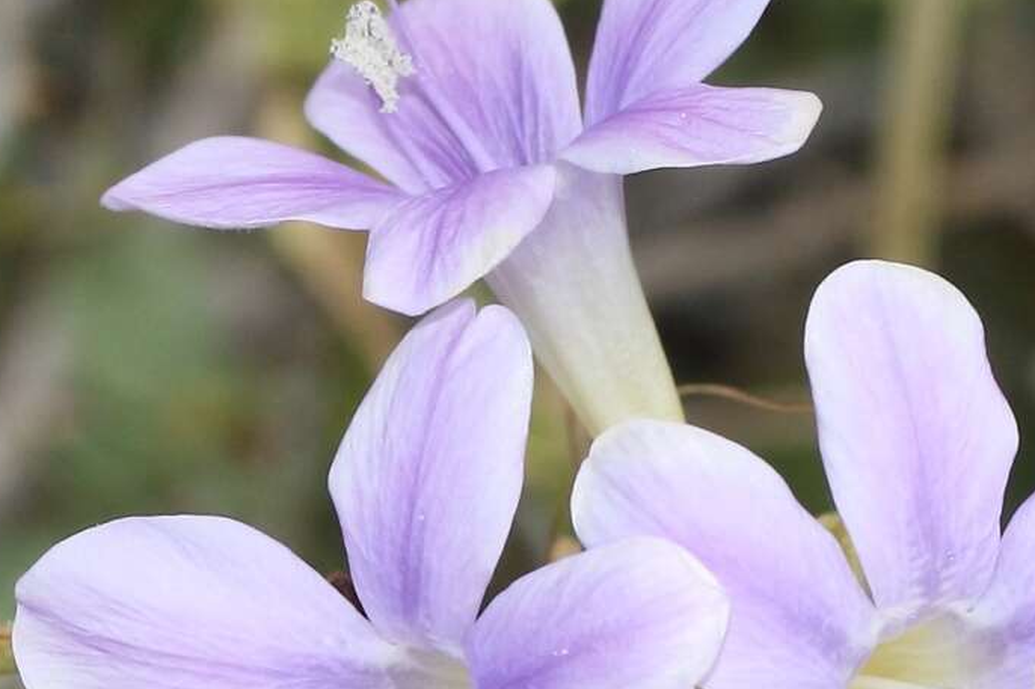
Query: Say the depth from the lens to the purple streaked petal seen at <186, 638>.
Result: 140 mm
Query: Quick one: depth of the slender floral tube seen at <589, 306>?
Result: 152 mm
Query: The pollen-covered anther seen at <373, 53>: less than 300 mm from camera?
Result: yep
